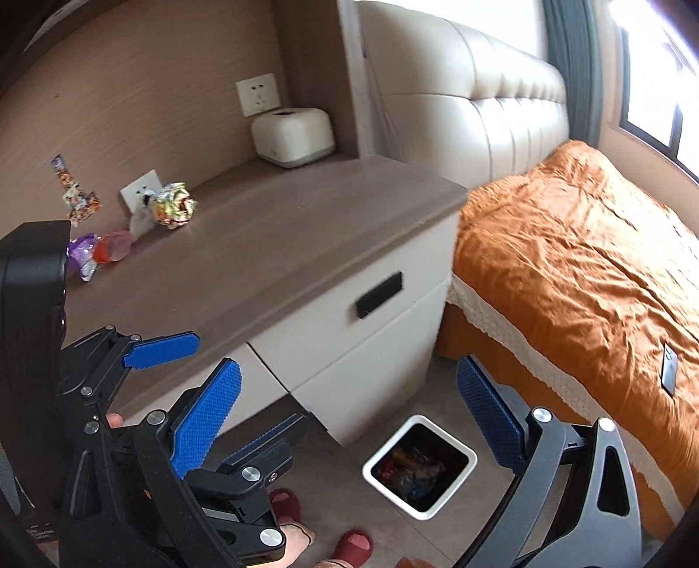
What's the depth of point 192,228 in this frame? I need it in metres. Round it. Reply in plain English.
Depth: 0.35 meters.
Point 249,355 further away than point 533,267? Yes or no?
no
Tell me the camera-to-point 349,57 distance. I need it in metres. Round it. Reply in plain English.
That's 0.30 meters.
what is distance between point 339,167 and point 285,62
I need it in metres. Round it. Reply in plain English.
Around 0.31 meters, point to point.
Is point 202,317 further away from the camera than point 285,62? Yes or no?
no
